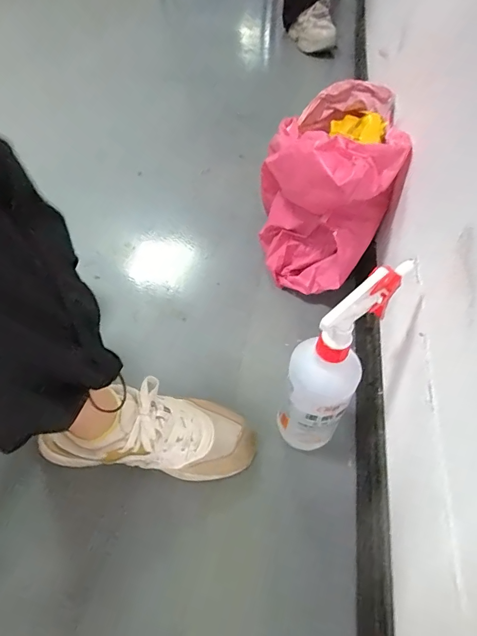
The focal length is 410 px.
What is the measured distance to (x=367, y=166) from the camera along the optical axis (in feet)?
1.564

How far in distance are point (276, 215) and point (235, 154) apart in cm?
99.3

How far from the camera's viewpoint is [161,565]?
454mm

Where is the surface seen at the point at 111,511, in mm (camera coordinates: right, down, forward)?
(-147, 224, 475)

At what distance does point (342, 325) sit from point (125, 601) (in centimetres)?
36.8

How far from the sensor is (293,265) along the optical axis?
0.670m

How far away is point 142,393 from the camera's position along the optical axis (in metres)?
0.453

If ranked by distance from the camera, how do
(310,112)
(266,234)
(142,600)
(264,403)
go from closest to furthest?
(142,600), (264,403), (266,234), (310,112)

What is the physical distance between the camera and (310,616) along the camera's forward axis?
0.422m

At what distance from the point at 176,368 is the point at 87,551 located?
0.833 feet

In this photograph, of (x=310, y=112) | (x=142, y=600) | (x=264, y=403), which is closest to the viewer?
(x=142, y=600)

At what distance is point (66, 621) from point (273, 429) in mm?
305

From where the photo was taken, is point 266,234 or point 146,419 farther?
point 266,234

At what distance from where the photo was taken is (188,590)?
1.452 feet

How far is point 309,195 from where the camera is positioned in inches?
22.17

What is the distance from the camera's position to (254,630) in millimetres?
421

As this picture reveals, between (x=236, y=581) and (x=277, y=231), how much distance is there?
0.490m

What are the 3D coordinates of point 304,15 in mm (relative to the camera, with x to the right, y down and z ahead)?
(211, -964, 1310)

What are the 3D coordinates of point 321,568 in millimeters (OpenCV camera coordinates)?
(89, 268, 440)

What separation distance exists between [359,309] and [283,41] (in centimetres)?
177.0

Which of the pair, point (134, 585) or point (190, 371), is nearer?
point (134, 585)

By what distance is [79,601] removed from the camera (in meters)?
0.430

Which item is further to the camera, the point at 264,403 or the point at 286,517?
the point at 264,403
